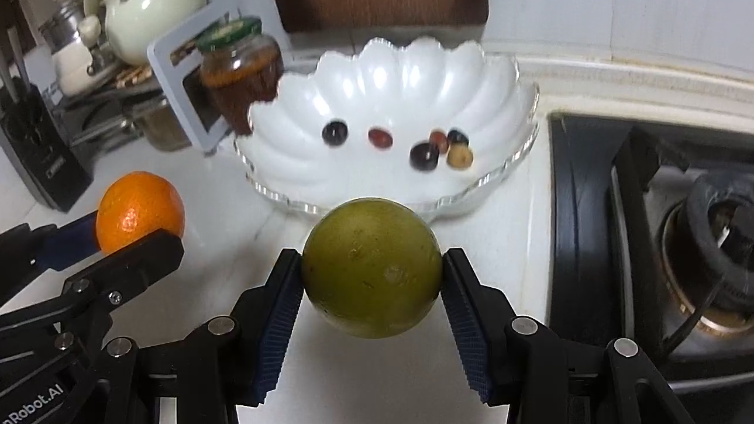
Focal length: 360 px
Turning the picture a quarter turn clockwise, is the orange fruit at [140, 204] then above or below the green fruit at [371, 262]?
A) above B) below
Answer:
A)
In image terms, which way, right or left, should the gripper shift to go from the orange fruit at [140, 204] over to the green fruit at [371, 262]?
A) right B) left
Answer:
A)
